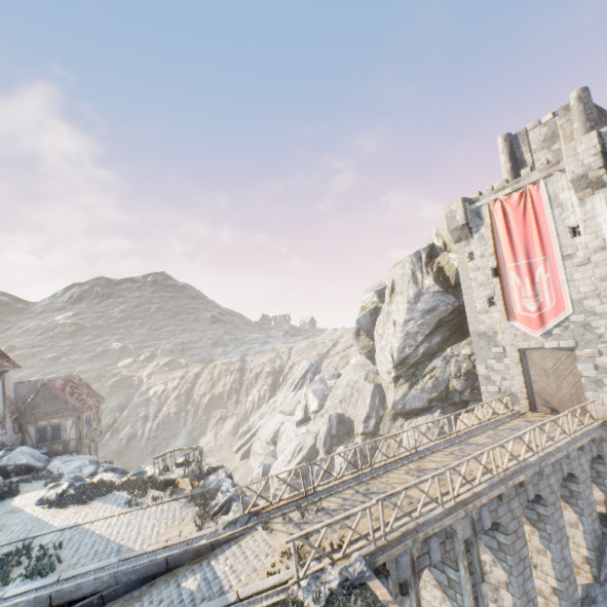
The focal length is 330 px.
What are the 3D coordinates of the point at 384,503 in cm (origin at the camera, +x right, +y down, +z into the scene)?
(293, 729, 1174)

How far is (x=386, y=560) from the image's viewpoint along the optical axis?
9.35 meters

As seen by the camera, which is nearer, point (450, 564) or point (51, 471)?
point (450, 564)

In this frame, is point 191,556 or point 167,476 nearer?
point 191,556

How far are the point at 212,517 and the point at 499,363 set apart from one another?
1952 centimetres

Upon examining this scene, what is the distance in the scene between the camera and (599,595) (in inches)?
569

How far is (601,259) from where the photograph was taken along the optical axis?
17130mm

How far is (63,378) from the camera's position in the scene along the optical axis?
28595 mm

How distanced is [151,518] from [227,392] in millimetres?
47614

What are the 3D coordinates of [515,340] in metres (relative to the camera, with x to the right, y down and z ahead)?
(13.44, 2.42, 20.94)

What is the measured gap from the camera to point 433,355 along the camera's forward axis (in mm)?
27325

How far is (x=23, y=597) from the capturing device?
9247 mm

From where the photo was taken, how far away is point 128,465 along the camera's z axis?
43.9m

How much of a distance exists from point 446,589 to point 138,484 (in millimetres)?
14401

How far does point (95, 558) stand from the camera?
425 inches

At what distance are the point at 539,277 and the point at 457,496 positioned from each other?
47.4 feet

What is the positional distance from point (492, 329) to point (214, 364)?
59379mm

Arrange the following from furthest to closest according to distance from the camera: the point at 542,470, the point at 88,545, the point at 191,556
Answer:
the point at 542,470
the point at 88,545
the point at 191,556

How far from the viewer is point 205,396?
58826mm

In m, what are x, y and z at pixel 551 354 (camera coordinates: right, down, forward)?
(14.58, 3.09, 19.42)

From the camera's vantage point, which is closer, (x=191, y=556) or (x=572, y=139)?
(x=191, y=556)

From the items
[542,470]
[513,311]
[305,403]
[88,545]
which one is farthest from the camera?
[305,403]

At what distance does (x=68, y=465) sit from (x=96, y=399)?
33.1ft
